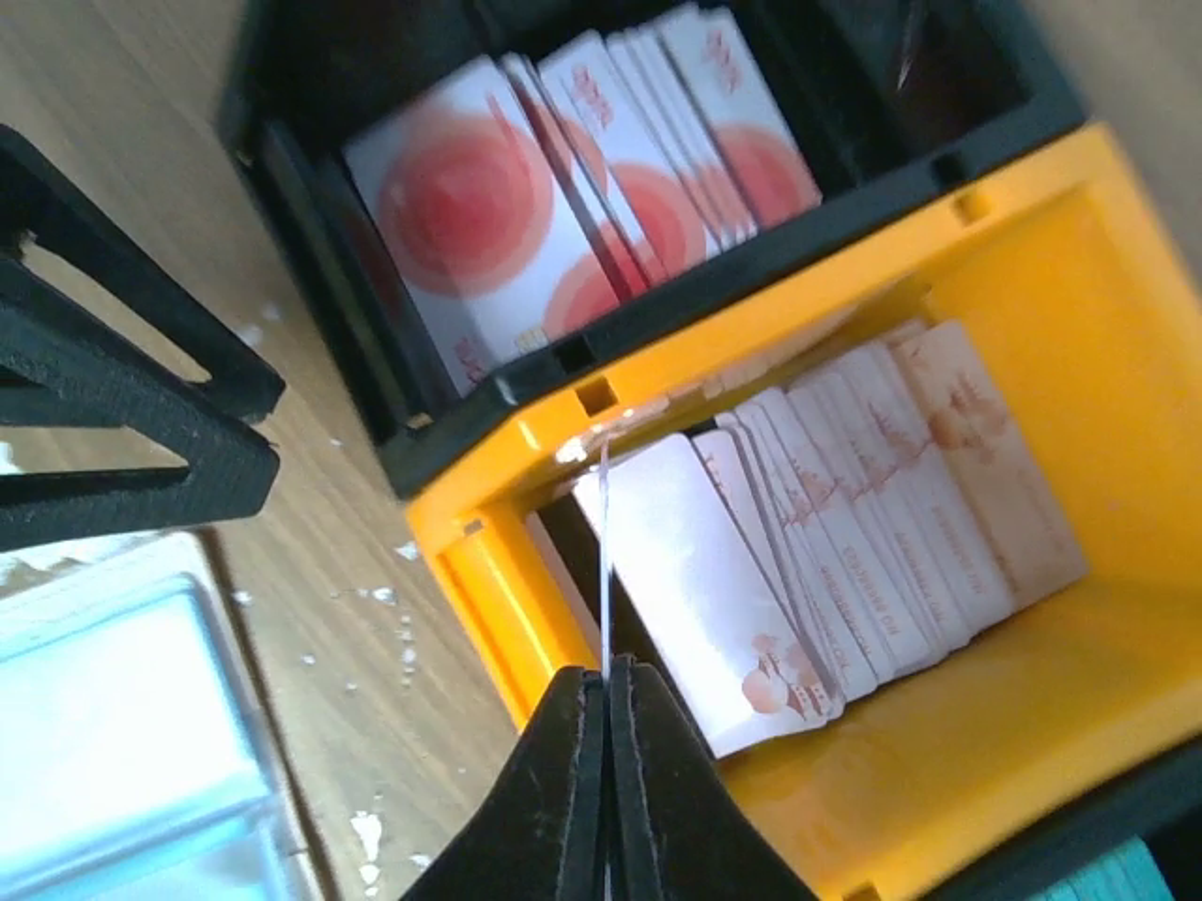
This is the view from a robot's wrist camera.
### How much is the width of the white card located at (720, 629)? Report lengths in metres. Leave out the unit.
0.035

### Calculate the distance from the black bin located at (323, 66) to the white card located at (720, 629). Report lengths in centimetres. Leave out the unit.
18.3

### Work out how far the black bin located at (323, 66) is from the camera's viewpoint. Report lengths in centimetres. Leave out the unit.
19.1

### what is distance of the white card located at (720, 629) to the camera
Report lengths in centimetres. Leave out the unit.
20.1

